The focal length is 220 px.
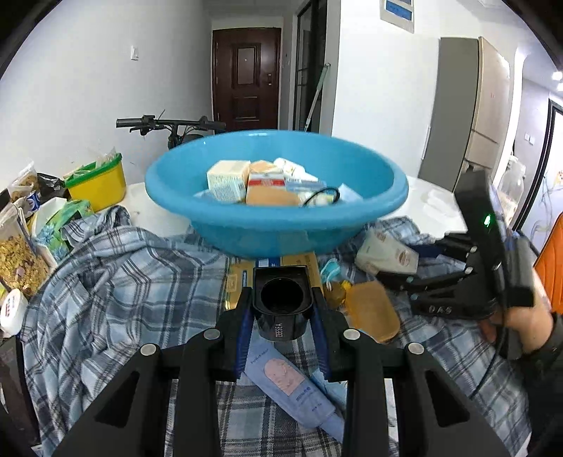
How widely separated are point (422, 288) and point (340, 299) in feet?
0.263

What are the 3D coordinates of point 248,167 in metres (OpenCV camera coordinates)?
(-0.053, -0.113, 0.338)

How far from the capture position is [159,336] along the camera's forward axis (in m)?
0.164

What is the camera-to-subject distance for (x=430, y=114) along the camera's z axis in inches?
50.86

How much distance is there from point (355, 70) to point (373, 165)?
1354 mm

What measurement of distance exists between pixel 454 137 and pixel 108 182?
78.47 inches

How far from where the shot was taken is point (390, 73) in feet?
3.582

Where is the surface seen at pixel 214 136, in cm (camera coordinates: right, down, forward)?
(-12.2, -18.6, 35.5)

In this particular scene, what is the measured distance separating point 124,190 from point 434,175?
2025 mm

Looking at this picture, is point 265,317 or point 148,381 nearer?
point 148,381

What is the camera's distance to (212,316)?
0.609 ft

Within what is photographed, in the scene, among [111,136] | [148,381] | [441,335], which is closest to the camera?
[148,381]

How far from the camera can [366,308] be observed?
0.177m

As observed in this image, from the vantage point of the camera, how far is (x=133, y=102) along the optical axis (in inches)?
32.67

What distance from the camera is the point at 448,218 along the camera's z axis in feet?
1.172

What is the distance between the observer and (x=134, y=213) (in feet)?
1.077

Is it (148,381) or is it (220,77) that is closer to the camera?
(148,381)
